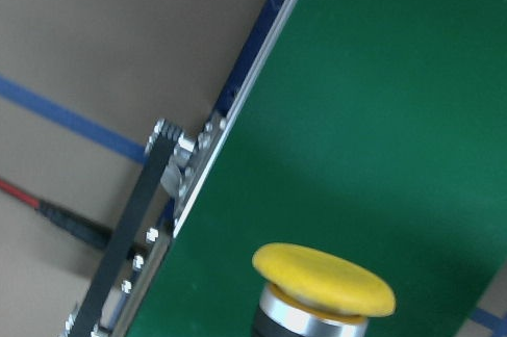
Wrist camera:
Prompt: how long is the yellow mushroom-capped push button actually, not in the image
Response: Approximately 4.0 cm.

